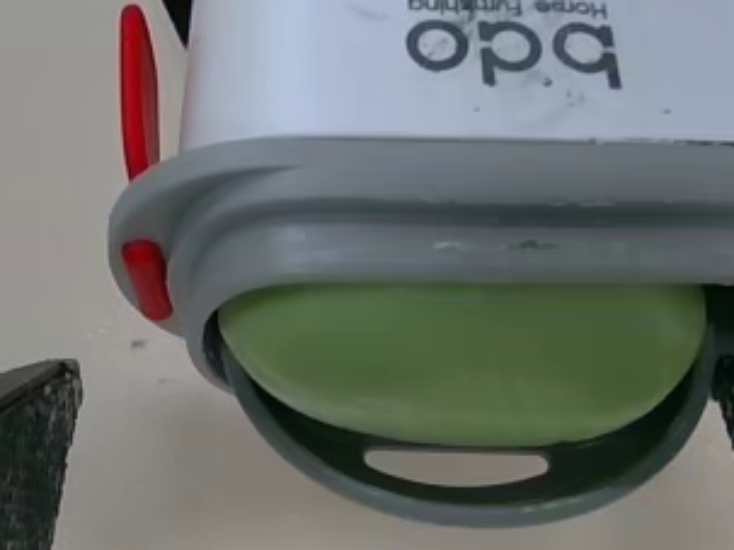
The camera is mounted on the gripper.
(1) If you measured straight from the grey tray @ <463, 483> to the point at <437, 371> with a ruler, what would you get? (Unit: centimeters) Tell me briefly.
Solution: The distance of the grey tray @ <463, 483> from the point at <437, 371> is about 2.4 centimeters.
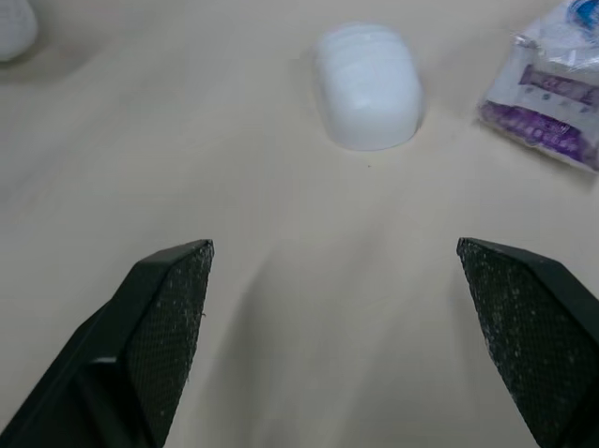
(2) If you measured straight from the soap pack @ <554, 92> to the point at <516, 394> with a ruler, what would you get? (Unit: centimeters) Tell me briefly.
Solution: The distance of the soap pack @ <554, 92> from the point at <516, 394> is about 12.9 centimeters.
